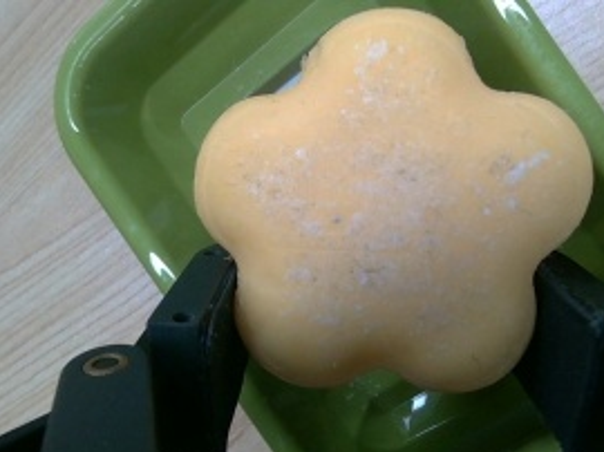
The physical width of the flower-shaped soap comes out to 0.060 m.
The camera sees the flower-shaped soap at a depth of 0.071 m.
